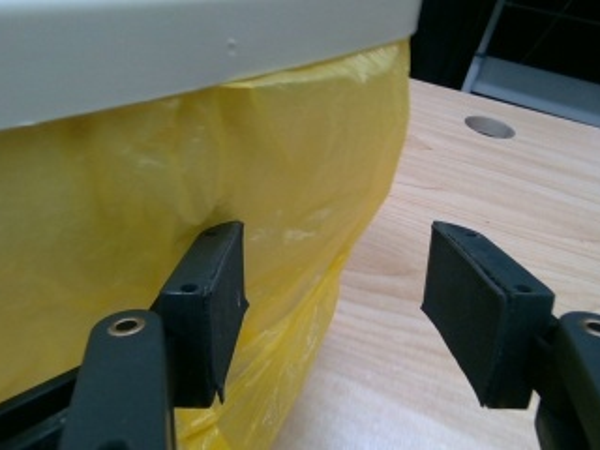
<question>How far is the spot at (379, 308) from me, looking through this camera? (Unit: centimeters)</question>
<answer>20.7</answer>
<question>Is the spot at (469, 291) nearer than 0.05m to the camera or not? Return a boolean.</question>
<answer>False</answer>
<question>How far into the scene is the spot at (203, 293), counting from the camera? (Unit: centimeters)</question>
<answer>6.7</answer>
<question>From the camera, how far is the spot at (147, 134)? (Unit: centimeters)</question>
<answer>9.1</answer>
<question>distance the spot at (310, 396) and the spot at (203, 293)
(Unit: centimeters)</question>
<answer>11.8</answer>
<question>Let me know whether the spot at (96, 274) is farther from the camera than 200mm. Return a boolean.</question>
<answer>False</answer>
